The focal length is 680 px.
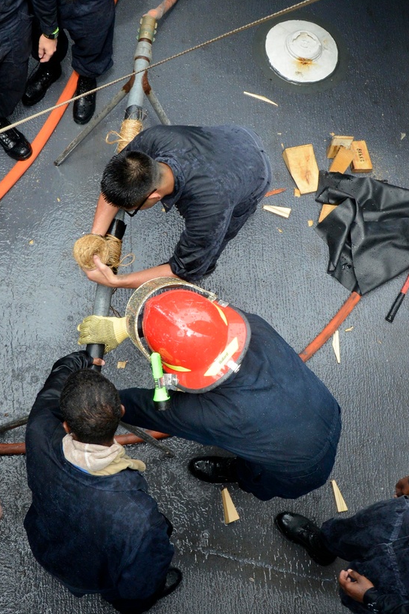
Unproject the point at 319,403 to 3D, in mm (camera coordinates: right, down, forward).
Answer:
(522, 439, 3124)

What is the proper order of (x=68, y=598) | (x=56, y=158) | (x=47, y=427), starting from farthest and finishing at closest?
(x=56, y=158), (x=68, y=598), (x=47, y=427)

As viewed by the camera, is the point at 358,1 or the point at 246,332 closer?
the point at 246,332

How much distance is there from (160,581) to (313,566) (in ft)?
3.95

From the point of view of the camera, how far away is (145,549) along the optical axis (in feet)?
9.06

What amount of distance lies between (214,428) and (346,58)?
349cm

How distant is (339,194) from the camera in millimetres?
4711

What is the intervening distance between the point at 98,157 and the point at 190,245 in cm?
144

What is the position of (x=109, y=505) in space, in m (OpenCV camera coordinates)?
(-0.38, 0.79, 2.68)

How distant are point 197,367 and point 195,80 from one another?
290cm

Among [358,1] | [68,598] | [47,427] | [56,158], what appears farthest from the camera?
[358,1]

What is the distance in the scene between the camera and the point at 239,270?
446 centimetres

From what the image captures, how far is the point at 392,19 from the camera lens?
215 inches

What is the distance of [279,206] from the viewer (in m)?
4.67

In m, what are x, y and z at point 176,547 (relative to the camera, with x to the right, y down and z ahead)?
(-0.16, 1.33, 3.75)

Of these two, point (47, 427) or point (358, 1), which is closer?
point (47, 427)

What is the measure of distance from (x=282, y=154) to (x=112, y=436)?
2878 mm

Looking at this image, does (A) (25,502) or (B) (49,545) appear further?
(A) (25,502)

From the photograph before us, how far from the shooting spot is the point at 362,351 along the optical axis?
438 cm

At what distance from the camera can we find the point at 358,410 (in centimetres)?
423

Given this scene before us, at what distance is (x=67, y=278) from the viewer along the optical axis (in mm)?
4212

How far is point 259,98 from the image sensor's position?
495 centimetres

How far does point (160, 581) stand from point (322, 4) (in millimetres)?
4475
